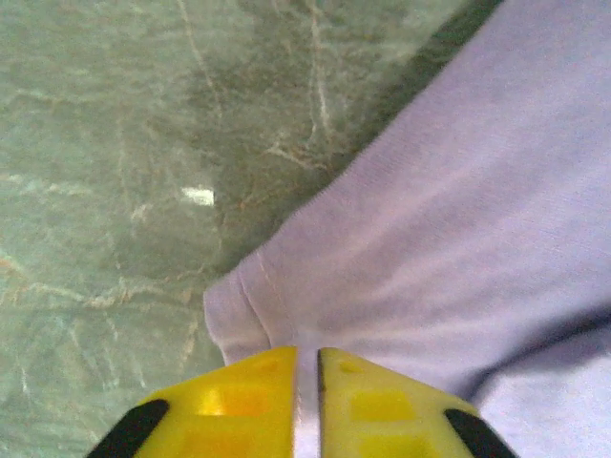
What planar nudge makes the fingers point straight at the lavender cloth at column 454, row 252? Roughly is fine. Go 3 cm to the right and 3 cm up.
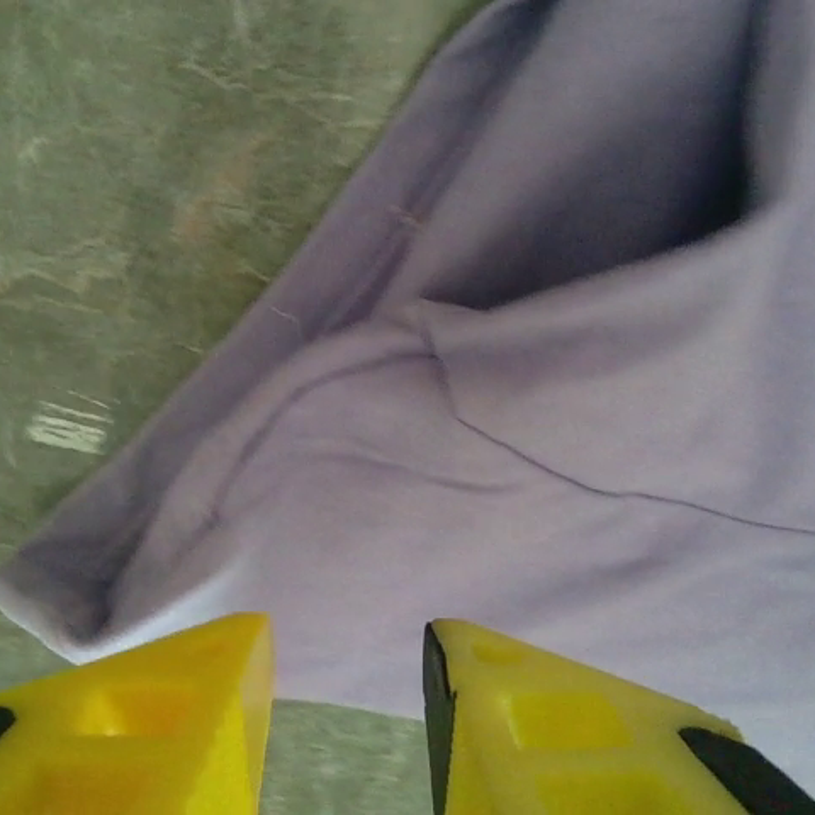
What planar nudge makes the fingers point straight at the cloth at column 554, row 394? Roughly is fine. Go 5 cm to the right and 1 cm up.
